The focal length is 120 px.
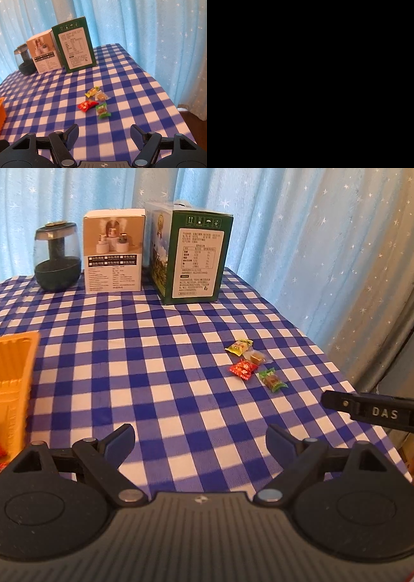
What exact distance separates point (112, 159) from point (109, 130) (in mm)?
68

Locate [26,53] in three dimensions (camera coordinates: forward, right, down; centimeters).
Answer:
(57.3, -41.5, -17.6)

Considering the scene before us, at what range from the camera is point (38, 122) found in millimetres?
312

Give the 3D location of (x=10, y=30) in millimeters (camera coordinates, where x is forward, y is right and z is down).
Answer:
(749, -756, -464)

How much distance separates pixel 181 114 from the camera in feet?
3.536

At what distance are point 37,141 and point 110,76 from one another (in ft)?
1.194

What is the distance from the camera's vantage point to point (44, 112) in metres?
0.342

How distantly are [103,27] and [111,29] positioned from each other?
1.87 inches

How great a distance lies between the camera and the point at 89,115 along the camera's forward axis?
30.3cm

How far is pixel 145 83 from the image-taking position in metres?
0.365

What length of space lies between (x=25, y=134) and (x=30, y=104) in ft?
0.415

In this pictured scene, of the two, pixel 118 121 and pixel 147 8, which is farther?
pixel 147 8

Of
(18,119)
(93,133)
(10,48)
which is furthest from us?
(10,48)

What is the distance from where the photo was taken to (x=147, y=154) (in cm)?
5.9

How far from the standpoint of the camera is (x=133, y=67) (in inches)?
17.21

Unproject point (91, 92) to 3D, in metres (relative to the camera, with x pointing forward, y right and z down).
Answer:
(0.357, -0.035, 0.023)

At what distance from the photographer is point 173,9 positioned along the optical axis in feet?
1.756

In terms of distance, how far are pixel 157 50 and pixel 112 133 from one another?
0.670 metres

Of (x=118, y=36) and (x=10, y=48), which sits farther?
(x=10, y=48)

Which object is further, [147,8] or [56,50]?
[147,8]

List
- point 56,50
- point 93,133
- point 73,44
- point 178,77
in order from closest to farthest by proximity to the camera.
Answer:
1. point 93,133
2. point 73,44
3. point 56,50
4. point 178,77

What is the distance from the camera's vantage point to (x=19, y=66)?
592mm

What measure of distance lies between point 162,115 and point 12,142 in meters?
0.410
